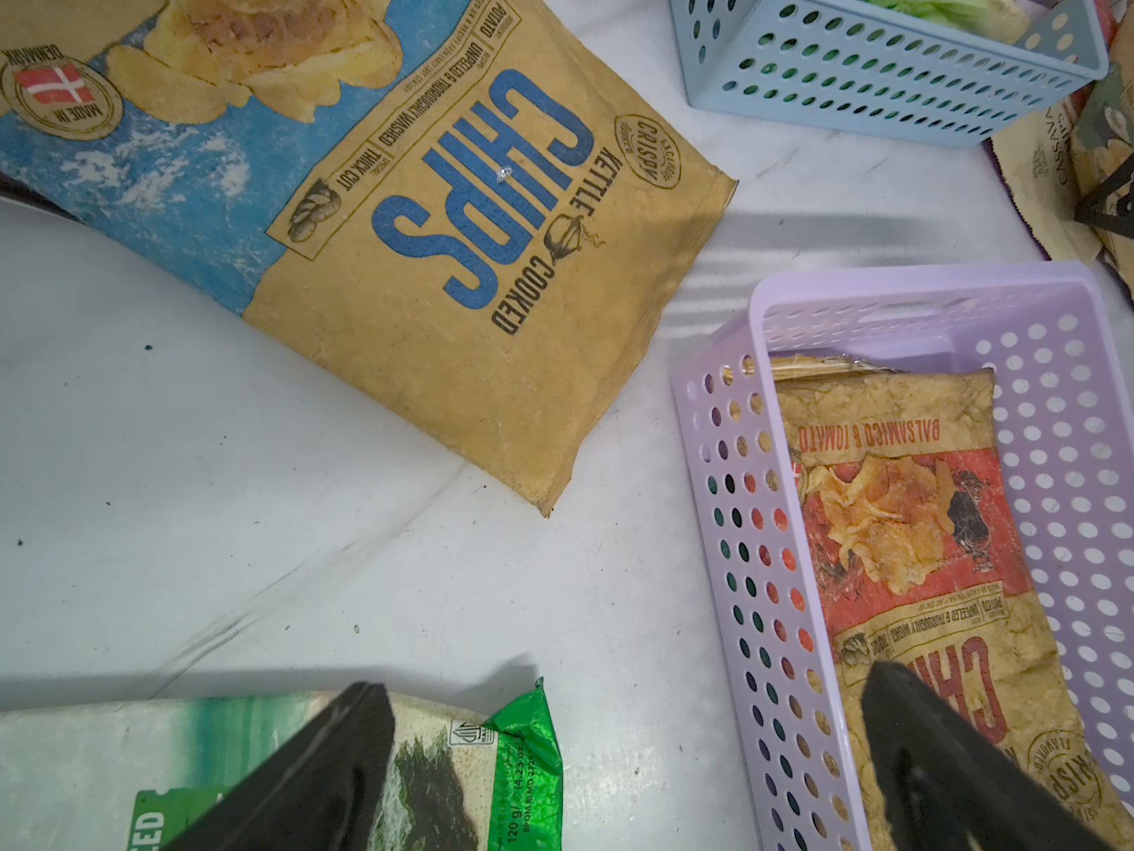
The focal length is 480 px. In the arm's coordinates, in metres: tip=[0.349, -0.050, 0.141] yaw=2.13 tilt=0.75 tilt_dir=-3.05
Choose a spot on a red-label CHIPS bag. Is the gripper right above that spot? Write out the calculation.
Red-label CHIPS bag: pixel (913, 517)
Where the gripper would land: (491, 603)
Gap right in the picture: about 0.229 m
Gap up in the picture: about 0.035 m
Picture right, in the arm's axes = (cos(yaw), sin(yaw)) = (cos(2.13), sin(2.13)) = (-0.531, 0.848)
Picture up, in the arm's axes = (-sin(yaw), cos(yaw)) = (-0.848, -0.531)
Move = gap right * picture right + gap up * picture up = 0.229 * (-0.531, 0.848) + 0.035 * (-0.848, -0.531) = (-0.151, 0.176) m
Target = tip + move = (0.349, -0.050) + (-0.151, 0.176) = (0.198, 0.126) m
Length of the move = sqrt((-0.151)^2 + 0.176^2) = 0.232 m
Lined up (within 0.02 m)? 0.232 >= 0.02, so no
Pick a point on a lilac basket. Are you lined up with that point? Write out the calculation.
Lilac basket: pixel (926, 285)
Where the gripper would land: (491, 603)
Gap right in the picture: about 0.173 m
Gap up in the picture: about 0.130 m
Picture right, in the arm's axes = (cos(yaw), sin(yaw)) = (cos(2.13), sin(2.13)) = (-0.531, 0.848)
Picture up, in the arm's axes = (-sin(yaw), cos(yaw)) = (-0.848, -0.531)
Move = gap right * picture right + gap up * picture up = 0.173 * (-0.531, 0.848) + 0.130 * (-0.848, -0.531) = (-0.202, 0.078) m
Target = tip + move = (0.349, -0.050) + (-0.202, 0.078) = (0.147, 0.028) m
Length of the move = sqrt((-0.202)^2 + 0.078^2) = 0.217 m
Lined up (within 0.02 m)? 0.217 >= 0.02, so no
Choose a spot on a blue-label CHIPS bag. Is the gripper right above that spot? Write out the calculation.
Blue-label CHIPS bag: pixel (456, 223)
Where the gripper would land: (491, 603)
Gap right in the picture: about -0.025 m
Gap up in the picture: about 0.149 m
Picture right, in the arm's axes = (cos(yaw), sin(yaw)) = (cos(2.13), sin(2.13)) = (-0.531, 0.848)
Picture up, in the arm's axes = (-sin(yaw), cos(yaw)) = (-0.848, -0.531)
Move = gap right * picture right + gap up * picture up = -0.025 * (-0.531, 0.848) + 0.149 * (-0.848, -0.531) = (-0.113, -0.100) m
Target = tip + move = (0.349, -0.050) + (-0.113, -0.100) = (0.236, -0.150) m
Length of the move = sqrt((-0.113)^2 + (-0.100)^2) = 0.151 m
Lined up (within 0.02 m)? 0.151 >= 0.02, so no
